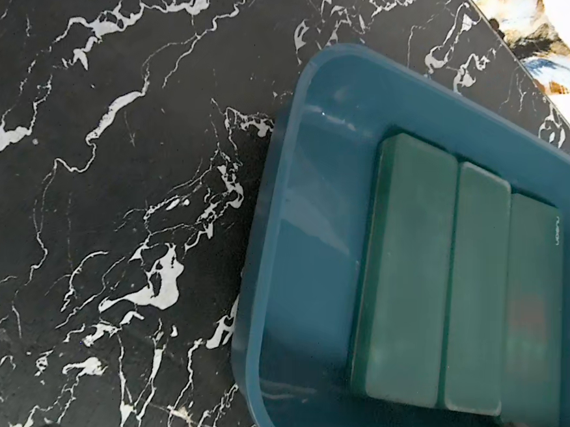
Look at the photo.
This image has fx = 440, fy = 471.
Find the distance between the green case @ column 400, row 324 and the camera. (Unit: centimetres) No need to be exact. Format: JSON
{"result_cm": 33}

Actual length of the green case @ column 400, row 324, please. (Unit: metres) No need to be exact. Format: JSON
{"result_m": 0.19}

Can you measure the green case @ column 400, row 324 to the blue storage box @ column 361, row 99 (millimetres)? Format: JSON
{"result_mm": 164}

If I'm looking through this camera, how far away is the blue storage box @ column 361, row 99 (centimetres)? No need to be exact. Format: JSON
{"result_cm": 34}

